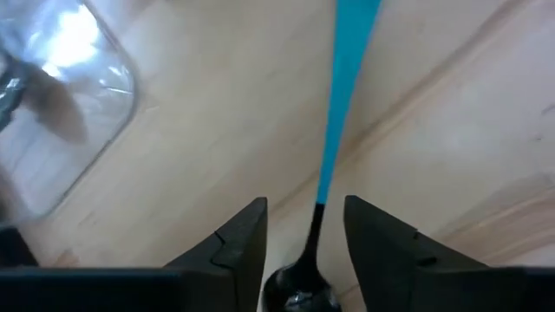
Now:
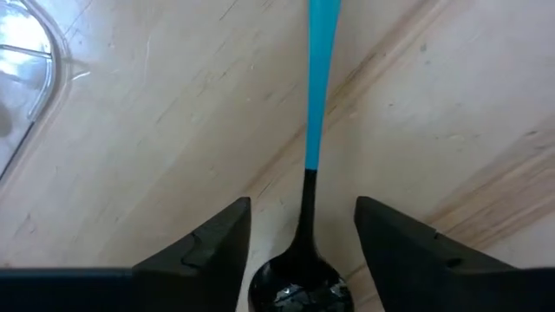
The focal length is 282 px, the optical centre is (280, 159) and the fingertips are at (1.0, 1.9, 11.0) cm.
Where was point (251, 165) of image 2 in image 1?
[276, 194]
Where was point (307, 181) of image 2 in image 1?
[316, 212]
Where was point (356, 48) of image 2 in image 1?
[366, 115]
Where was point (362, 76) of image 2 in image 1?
[369, 137]
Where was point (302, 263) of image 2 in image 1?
[306, 273]
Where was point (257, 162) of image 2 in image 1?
[281, 192]
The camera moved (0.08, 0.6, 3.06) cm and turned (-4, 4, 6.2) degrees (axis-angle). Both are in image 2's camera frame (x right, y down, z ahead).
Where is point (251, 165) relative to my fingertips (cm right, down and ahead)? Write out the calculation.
Match in image 1: (276, 194)
Lens distortion: small, but the point shifts too little to triangulate reliably
Depth by eye ≈ 11.6 cm
Right of the camera = (x - centre x) · depth / focal length = (251 - 280) · 11.6 / 282 = -1.2 cm
Down from the camera = (y - centre y) · depth / focal length = (165 - 159) · 11.6 / 282 = 0.2 cm
From the fingertips = (right, down, depth) - fingertips = (-1.2, 0.2, 11.6) - (1.0, 1.9, 11.0) = (-2.2, -1.7, 0.6) cm
Is that point where the fingertips would close? maybe
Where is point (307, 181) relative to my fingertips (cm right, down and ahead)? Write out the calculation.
Match in image 1: (316, 212)
Lens distortion: small
With the camera's turn undone = (316, 212) rotated by (4, -4, -6.2) degrees = (300, 189)
Parallax in y = 189 - 181 = 8 px, too small to triangulate
Depth by eye ≈ 10.8 cm
Right of the camera = (x - centre x) · depth / focal length = (307 - 280) · 10.8 / 282 = 1.0 cm
Down from the camera = (y - centre y) · depth / focal length = (181 - 159) · 10.8 / 282 = 0.8 cm
From the fingertips = (right, down, depth) - fingertips = (1.0, 0.8, 10.8) - (1.0, 1.9, 11.0) = (0.0, -1.1, -0.2) cm
Is that point where the fingertips would close? maybe
